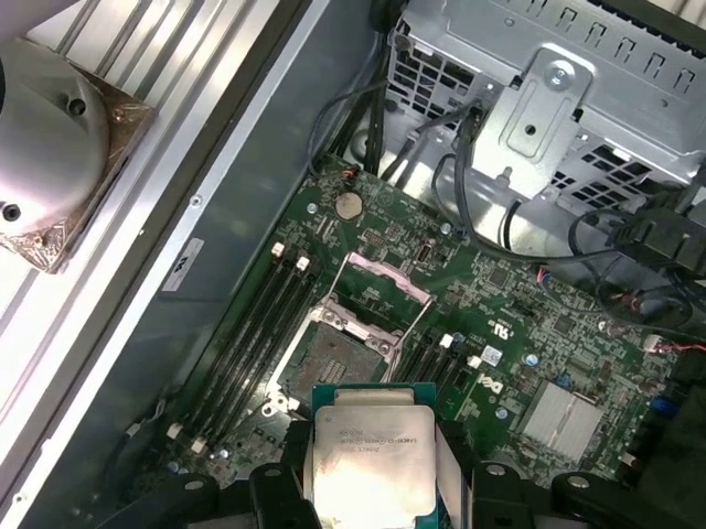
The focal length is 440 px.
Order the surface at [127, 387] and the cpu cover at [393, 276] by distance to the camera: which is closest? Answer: The surface at [127, 387].
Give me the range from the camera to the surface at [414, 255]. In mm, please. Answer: 326 millimeters.
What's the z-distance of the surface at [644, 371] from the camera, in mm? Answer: 316 millimeters.
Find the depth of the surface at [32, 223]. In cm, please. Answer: 33.4 centimeters.
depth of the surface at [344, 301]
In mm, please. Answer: 325 millimeters.
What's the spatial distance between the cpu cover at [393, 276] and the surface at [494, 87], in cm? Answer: 14.1 centimeters.
